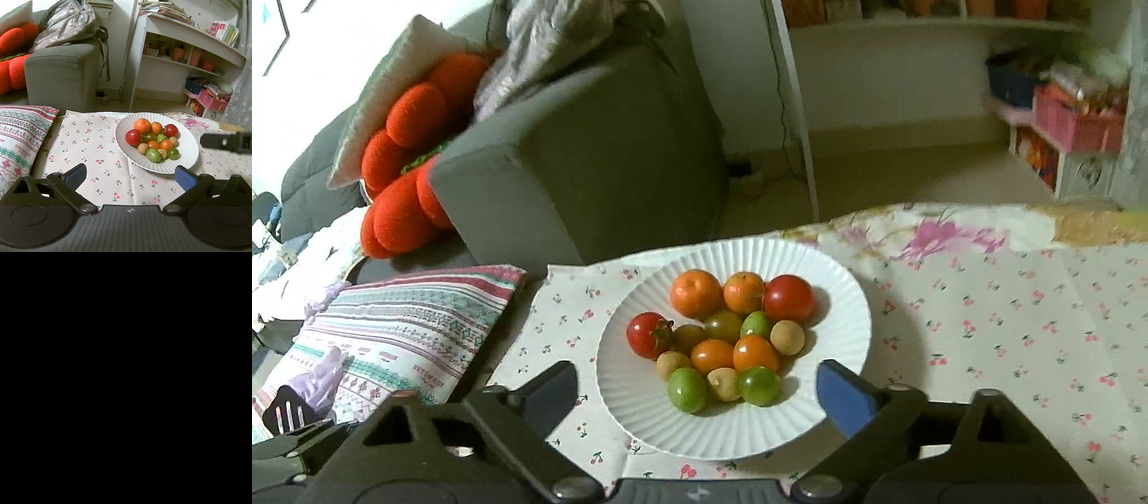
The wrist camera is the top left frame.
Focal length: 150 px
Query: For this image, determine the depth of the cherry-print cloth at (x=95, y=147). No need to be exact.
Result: 34 centimetres
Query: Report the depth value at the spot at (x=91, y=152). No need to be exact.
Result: 33 centimetres
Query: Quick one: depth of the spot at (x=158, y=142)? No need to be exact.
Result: 34 centimetres
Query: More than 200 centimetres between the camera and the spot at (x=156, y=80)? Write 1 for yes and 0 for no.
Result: 0
